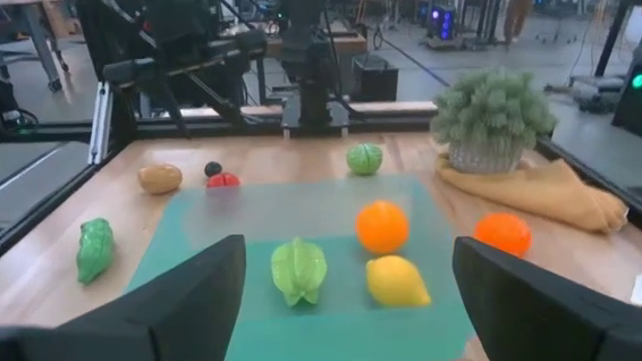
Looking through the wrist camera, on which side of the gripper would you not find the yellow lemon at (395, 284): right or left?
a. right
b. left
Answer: b. left
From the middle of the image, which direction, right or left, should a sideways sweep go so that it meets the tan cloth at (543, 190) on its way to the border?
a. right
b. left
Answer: a. right
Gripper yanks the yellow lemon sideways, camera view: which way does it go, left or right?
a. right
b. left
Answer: b. left
